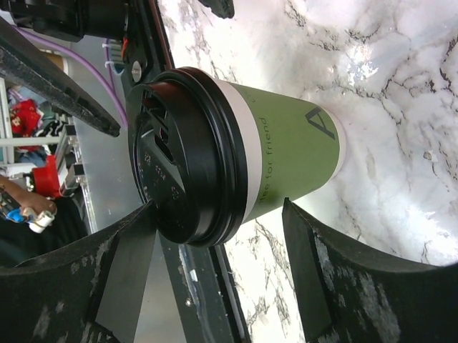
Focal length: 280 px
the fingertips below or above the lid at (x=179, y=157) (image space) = Below.
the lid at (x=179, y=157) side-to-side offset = 1.4 cm to the left.
